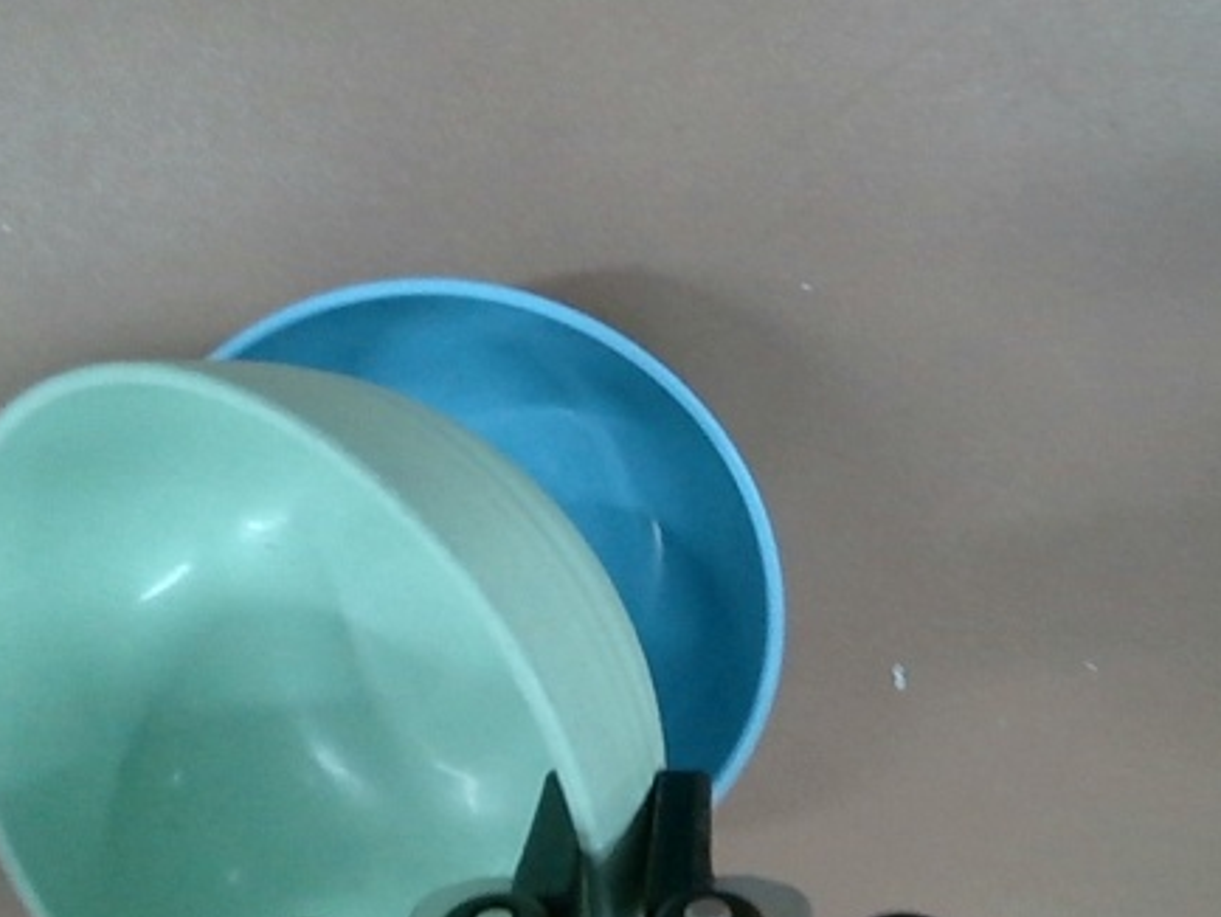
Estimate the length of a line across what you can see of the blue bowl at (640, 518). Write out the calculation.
Actual span ≈ 11.2 cm
Edge pixels: (360, 288), (780, 667)
Span in the image = √((780 - 360)² + (667 - 288)²) = 566 px
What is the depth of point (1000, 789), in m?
0.268
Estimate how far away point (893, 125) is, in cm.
23.7
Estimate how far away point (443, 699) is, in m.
0.190
